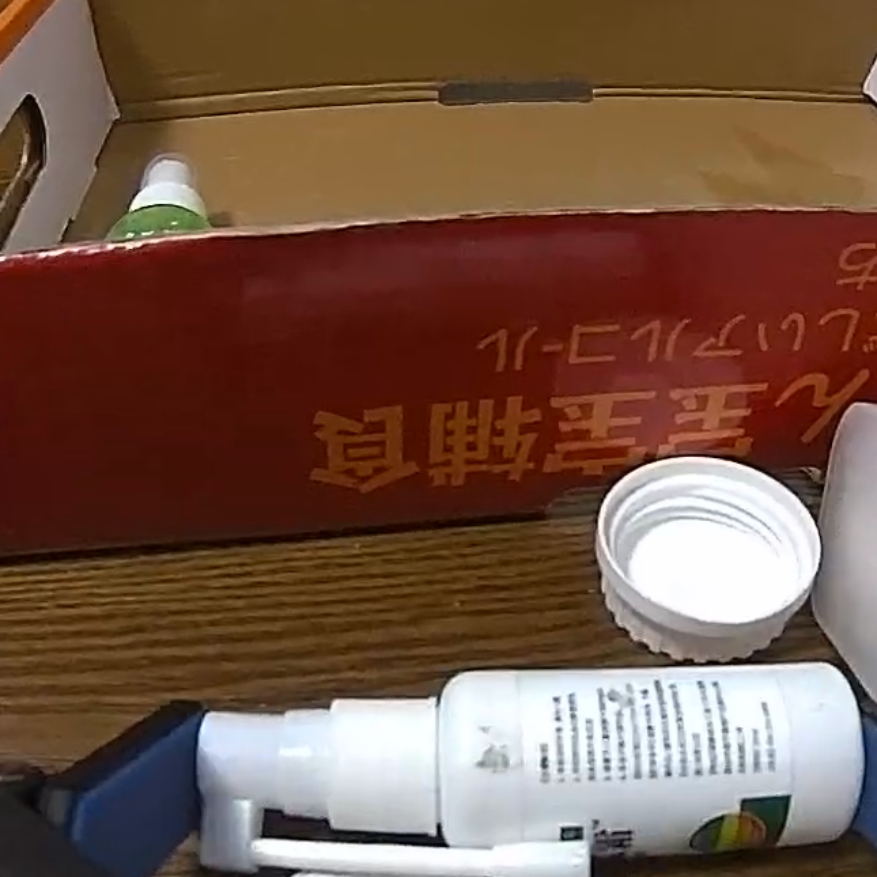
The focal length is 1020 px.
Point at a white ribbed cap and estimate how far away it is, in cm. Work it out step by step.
Position in the image: (709, 560)
Edges: (596, 559), (820, 559)
Span in pixels = 820 − 596 = 224 px
Real span ≈ 4.1 cm
Depth = focal length × real span / span in pixels = 1020 × 4.1 / 224 = 18.7 cm
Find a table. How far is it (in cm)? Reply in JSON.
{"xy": [294, 632], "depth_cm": 18.0}
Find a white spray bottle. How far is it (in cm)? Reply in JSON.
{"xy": [593, 771], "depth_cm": 12.9}
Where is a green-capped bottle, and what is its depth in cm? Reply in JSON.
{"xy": [165, 207], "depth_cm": 23.8}
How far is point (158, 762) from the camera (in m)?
0.120
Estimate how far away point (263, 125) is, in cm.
34.2
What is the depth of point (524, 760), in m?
0.130
